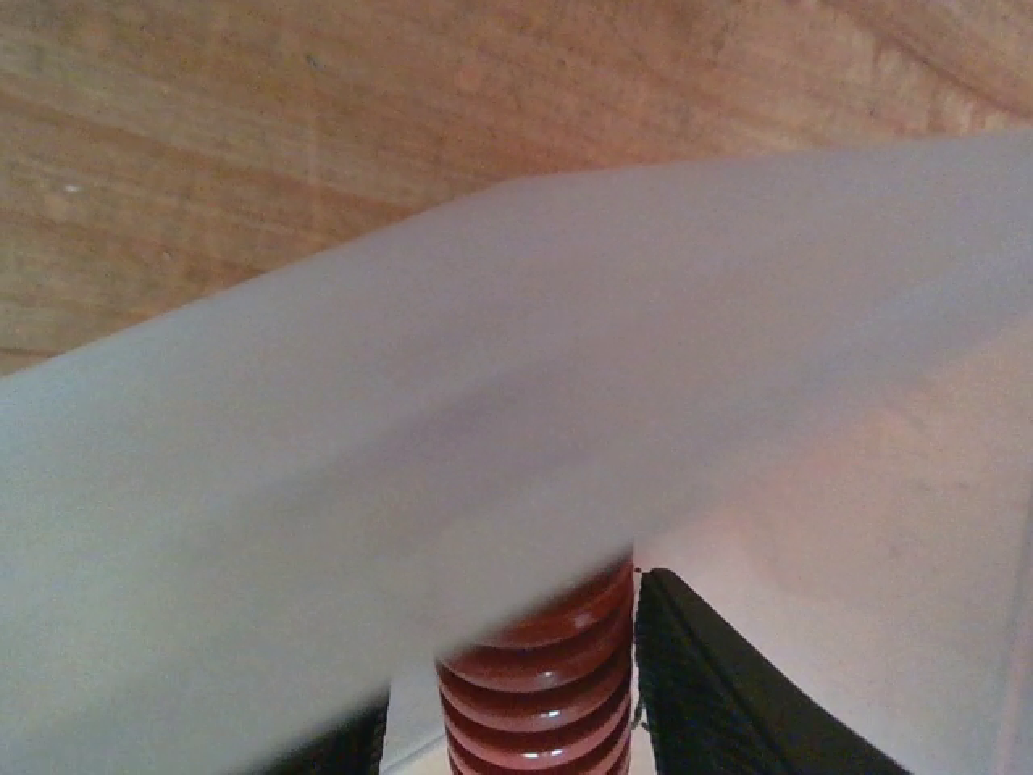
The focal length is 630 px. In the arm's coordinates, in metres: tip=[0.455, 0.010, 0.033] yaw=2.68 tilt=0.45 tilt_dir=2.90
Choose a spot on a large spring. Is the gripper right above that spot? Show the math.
Large spring: at (541, 687)
Going straight down, the gripper lands at: (517, 600)
Gap right in the image ≈ -0.003 m
Gap up in the image ≈ -0.004 m
Image right, in the arm's axes = (cos(yaw), sin(yaw)) = (cos(2.68), sin(2.68)) = (-0.895, 0.445)
Image up, in the arm's axes = (-sin(yaw), cos(yaw)) = (-0.445, -0.895)
Move = gap right × image right + gap up × image up = -0.003 × (-0.895, 0.445) + (-0.004) × (-0.445, -0.895) = (0.004, 0.002) m
New position = tip + move = (0.455, 0.010) + (0.004, 0.002) = (0.459, 0.012) m
Distance to move = √(0.004² + 0.002²) = 0.004 m
Lined up (within 0.02 m)? 0.004 < 0.02, so yes
